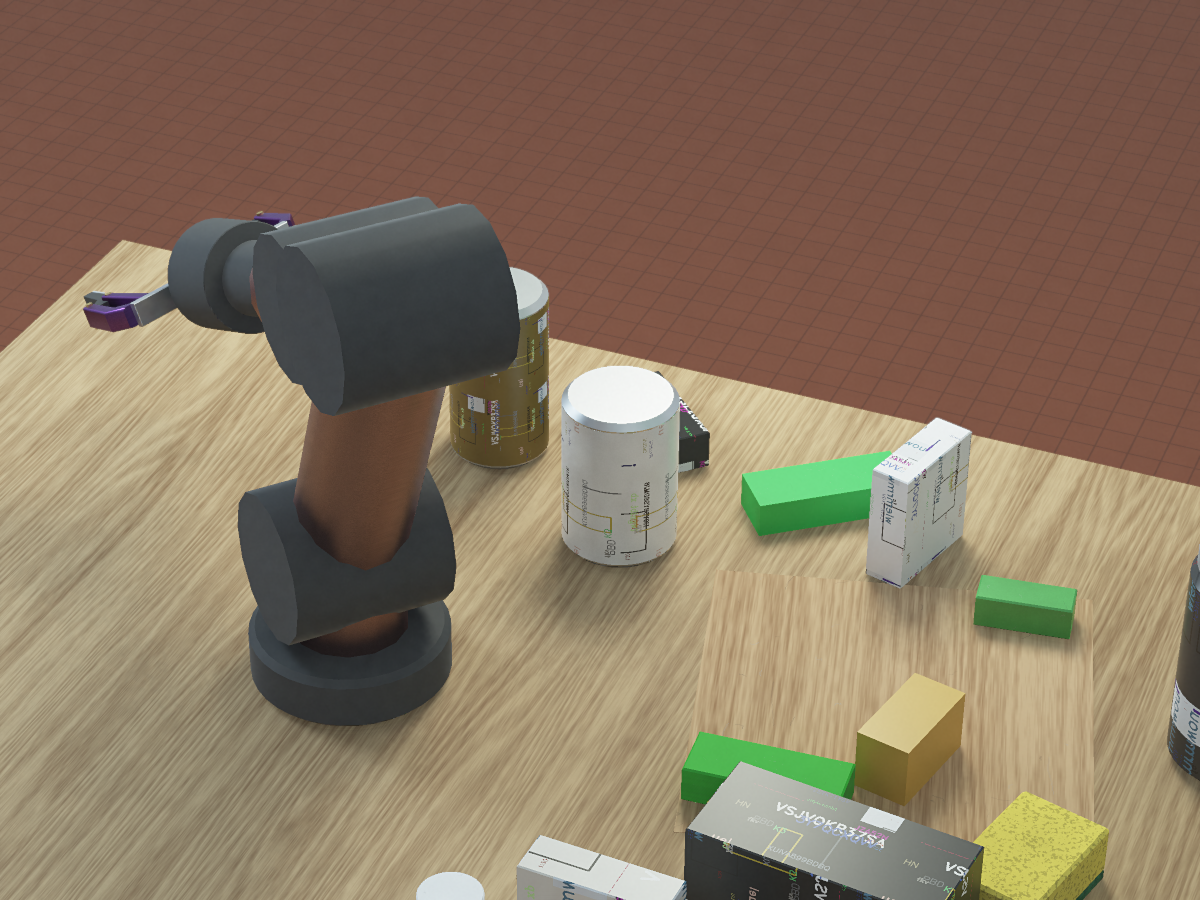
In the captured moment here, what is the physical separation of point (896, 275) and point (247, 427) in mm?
1503

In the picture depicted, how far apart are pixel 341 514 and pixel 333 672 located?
12.2 cm

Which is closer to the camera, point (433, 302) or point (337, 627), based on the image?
point (433, 302)

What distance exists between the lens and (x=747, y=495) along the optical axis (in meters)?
2.030

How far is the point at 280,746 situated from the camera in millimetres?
1839

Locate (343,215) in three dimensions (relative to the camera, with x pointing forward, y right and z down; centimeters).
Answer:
(186.1, -15.2, -13.9)

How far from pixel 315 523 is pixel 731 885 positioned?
0.321 meters

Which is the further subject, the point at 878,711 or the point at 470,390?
the point at 470,390

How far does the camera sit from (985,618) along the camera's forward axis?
1.935 metres

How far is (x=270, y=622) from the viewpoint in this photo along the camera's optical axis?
185.5 centimetres

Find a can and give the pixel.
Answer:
(619,466)

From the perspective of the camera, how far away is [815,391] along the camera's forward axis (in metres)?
3.300

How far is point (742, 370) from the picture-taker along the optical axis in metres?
3.333

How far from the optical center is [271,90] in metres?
3.855

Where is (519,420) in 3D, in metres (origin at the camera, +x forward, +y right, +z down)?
(2.056, -0.053, -0.019)

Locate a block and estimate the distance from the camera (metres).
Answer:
[909,739], 1.786 metres

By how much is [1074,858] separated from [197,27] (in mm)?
2533

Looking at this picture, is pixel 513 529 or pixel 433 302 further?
pixel 513 529

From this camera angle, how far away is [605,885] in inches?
64.29
